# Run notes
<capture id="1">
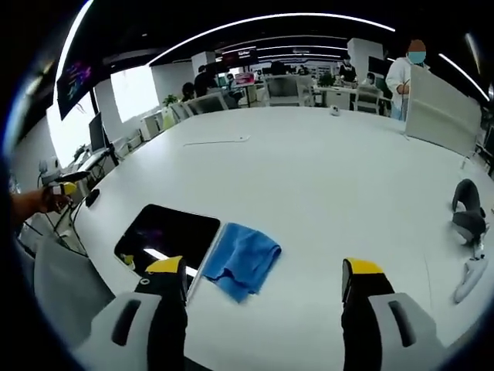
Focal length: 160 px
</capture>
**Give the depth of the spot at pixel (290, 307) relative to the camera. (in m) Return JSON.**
{"estimate_m": 0.154}

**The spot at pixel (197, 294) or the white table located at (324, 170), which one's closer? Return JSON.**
{"estimate": "spot at pixel (197, 294)"}

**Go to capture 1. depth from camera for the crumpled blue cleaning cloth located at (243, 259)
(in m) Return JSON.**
{"estimate_m": 0.203}

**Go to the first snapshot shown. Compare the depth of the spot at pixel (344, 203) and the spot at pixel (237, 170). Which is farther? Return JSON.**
{"estimate": "spot at pixel (237, 170)"}

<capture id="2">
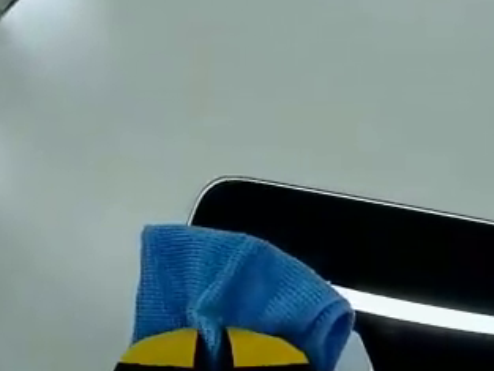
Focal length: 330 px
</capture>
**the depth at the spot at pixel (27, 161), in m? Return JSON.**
{"estimate_m": 0.225}

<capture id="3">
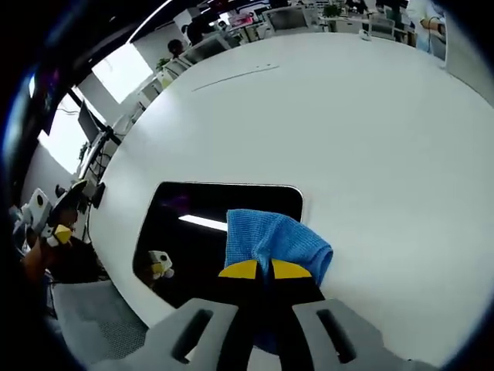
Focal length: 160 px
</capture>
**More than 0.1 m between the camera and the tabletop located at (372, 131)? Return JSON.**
{"estimate": true}

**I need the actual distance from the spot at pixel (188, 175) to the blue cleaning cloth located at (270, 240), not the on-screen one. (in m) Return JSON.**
{"estimate_m": 0.166}

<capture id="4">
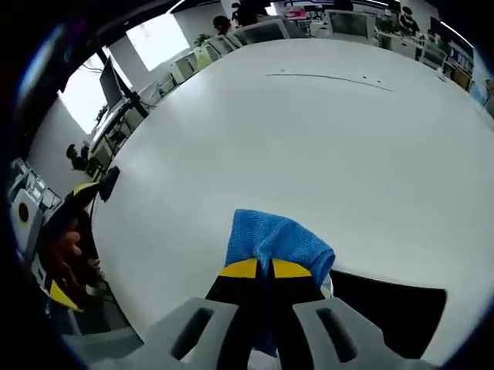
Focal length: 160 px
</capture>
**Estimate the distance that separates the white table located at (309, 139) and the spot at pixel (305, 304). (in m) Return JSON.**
{"estimate_m": 0.183}

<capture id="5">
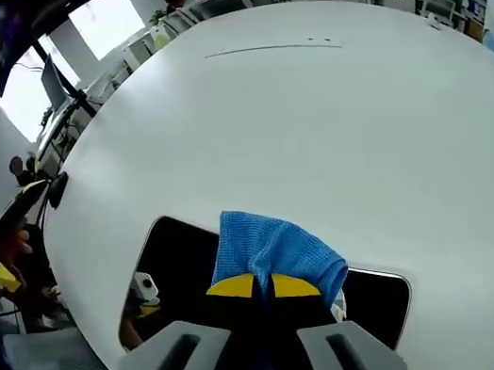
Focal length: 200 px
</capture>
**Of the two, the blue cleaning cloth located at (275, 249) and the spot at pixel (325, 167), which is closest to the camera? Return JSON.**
{"estimate": "blue cleaning cloth located at (275, 249)"}

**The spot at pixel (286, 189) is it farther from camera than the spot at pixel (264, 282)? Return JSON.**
{"estimate": true}

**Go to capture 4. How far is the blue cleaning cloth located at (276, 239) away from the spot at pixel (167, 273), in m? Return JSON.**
{"estimate_m": 0.146}

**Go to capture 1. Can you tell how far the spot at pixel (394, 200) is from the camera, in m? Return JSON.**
{"estimate_m": 0.247}

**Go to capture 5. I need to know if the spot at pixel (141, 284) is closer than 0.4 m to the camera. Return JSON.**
{"estimate": true}

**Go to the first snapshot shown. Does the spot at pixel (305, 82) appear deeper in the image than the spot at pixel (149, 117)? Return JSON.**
{"estimate": false}

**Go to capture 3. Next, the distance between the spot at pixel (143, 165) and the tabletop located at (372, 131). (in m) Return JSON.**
{"estimate_m": 0.439}

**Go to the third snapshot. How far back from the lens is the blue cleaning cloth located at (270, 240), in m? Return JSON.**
{"estimate_m": 0.111}

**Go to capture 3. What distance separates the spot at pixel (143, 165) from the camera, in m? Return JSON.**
{"estimate_m": 0.315}

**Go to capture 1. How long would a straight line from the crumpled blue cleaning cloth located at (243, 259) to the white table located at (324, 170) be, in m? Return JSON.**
{"estimate_m": 0.274}

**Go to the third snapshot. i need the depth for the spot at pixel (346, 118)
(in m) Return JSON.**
{"estimate_m": 0.178}

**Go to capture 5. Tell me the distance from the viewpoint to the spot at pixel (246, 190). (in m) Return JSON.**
{"estimate_m": 0.174}

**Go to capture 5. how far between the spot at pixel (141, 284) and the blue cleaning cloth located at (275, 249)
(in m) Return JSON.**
{"estimate_m": 0.141}

